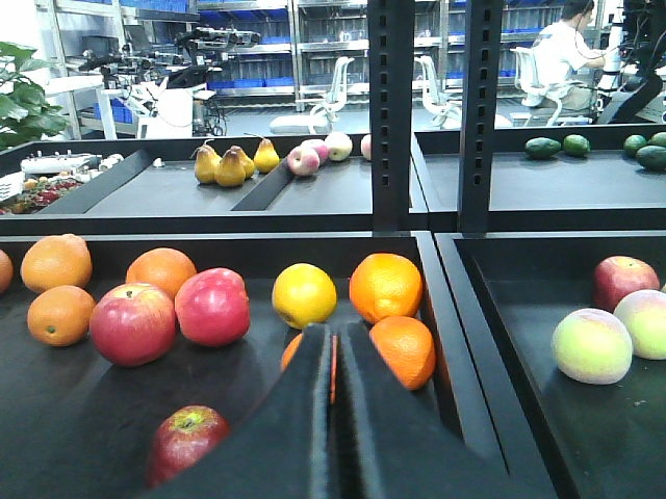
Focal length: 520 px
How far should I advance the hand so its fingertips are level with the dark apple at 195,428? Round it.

22 centimetres.

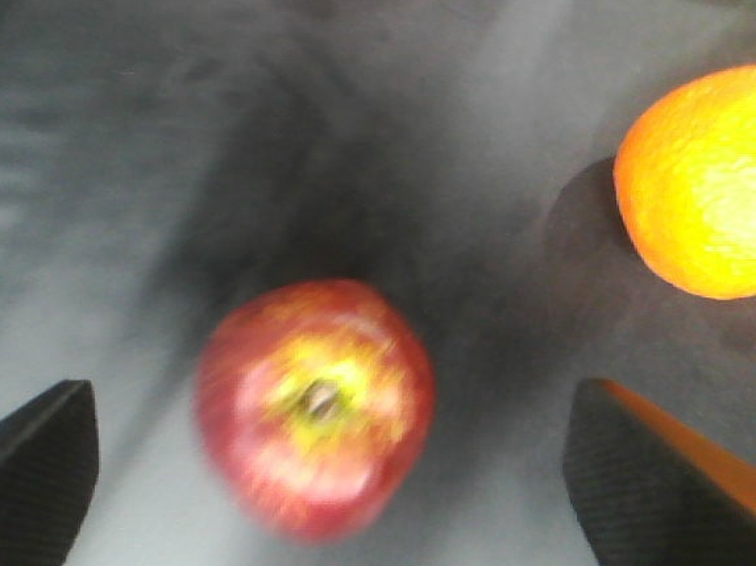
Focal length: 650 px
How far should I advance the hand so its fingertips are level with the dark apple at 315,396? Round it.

5 centimetres.

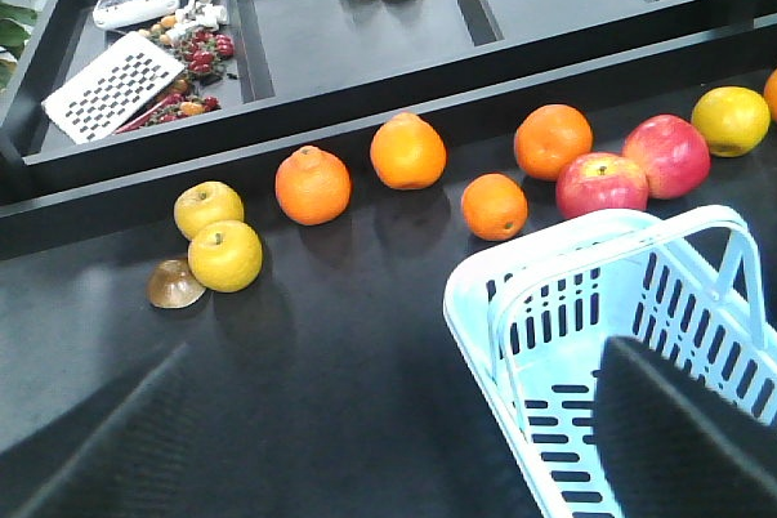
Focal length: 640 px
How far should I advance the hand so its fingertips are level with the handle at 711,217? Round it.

26 centimetres.

